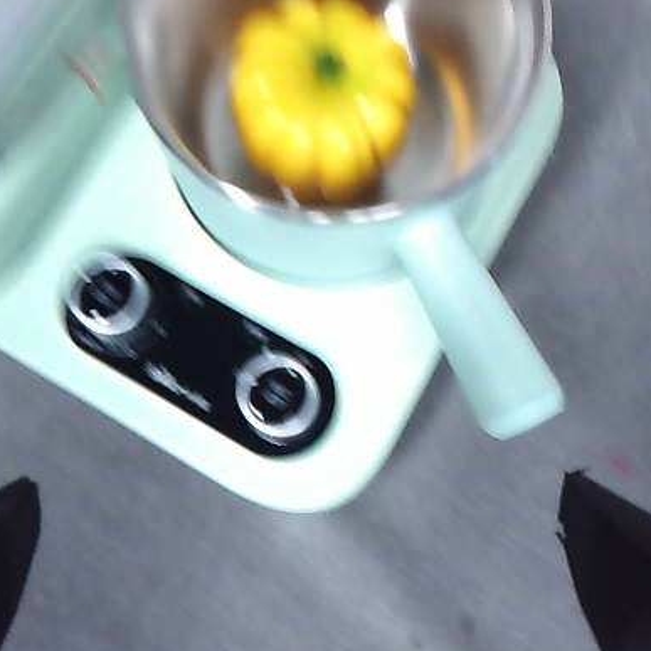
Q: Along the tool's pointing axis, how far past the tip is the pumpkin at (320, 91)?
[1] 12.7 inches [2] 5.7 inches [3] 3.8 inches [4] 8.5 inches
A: 4
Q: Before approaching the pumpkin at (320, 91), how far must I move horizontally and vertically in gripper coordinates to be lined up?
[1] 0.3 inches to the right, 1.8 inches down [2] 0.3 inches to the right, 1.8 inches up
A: 2
